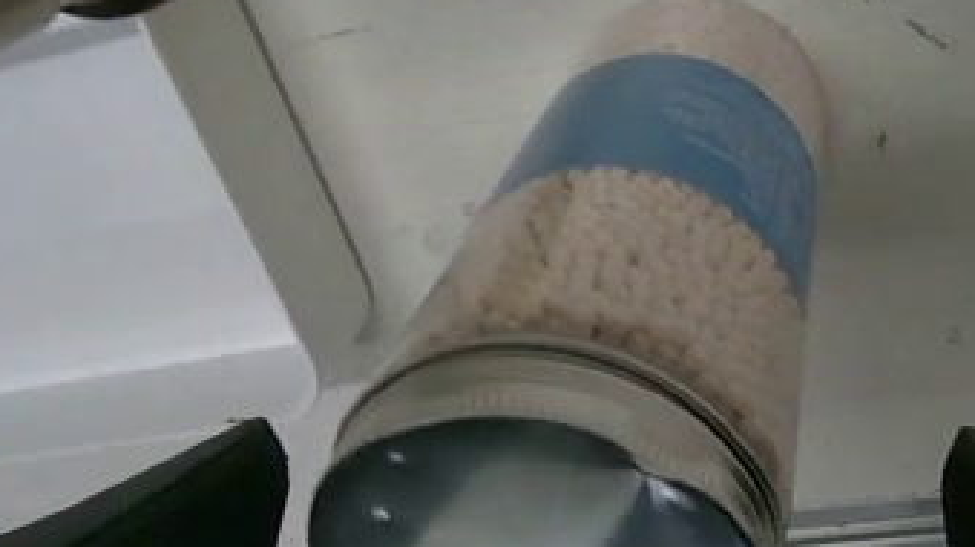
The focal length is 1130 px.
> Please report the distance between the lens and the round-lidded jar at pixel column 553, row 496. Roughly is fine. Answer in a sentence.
The camera sees the round-lidded jar at pixel column 553, row 496 at a depth of 124 mm.
